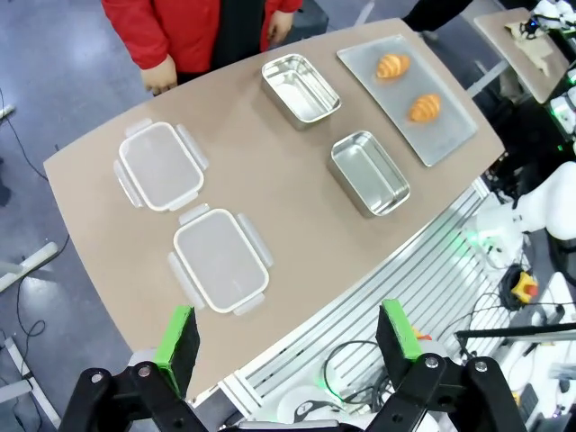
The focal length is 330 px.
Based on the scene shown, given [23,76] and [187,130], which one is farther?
[23,76]

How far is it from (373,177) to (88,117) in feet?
5.231

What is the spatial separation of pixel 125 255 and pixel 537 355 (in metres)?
1.317

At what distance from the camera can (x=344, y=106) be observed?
2.598 ft

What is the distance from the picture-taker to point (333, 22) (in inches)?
83.46

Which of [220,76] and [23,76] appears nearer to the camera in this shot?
[220,76]

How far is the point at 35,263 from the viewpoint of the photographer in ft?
4.099

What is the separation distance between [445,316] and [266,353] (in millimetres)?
534

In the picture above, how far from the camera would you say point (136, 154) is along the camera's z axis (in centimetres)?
63.2

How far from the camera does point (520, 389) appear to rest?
0.801m

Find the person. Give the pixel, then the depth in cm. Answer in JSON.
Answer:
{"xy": [193, 31], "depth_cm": 64.6}

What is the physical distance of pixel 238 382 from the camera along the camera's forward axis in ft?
2.279

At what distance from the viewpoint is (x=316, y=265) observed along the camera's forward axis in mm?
664

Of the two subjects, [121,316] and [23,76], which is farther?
[23,76]

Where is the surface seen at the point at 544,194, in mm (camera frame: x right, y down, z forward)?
(703, -71, 699)

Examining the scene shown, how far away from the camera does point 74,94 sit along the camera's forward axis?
1.531 meters

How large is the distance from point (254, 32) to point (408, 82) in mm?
474

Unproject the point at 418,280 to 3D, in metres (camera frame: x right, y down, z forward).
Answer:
(0.372, 0.169, 0.867)
